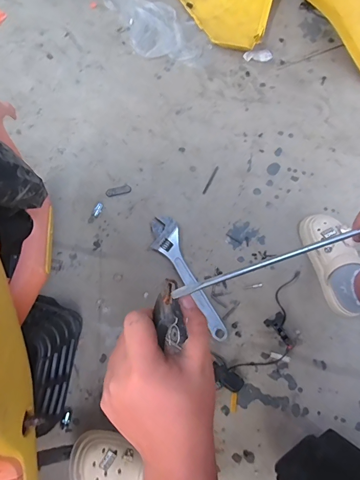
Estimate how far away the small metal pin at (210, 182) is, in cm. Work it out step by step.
Edges: (218, 166), (203, 194)
True size across the view ≈ 9.3 cm
Size in the image = √((218 − 203)² + (194 − 166)²) = 32 px
Focal length ≈ 330 px
Distance = focal length × true size ÷ size in the image = 330 × 9.3 ÷ 32 = 95.9 cm
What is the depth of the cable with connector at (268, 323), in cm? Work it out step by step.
Edges: (298, 271), (240, 367)
True size across the view ≈ 27.7 cm
Size in the image = √((298 − 240)² + (367 − 271)²) = 112 px
Distance = focal length × true size ÷ size in the image = 330 × 27.7 ÷ 112 = 81.6 cm
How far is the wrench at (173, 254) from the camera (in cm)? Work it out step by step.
Edges: (158, 218), (215, 339)
True size across the view ≈ 34.4 cm
Size in the image = √((215 − 158)² + (339 − 218)²) = 134 px
Distance = focal length × true size ÷ size in the image = 330 × 34.4 ÷ 134 = 84.7 cm
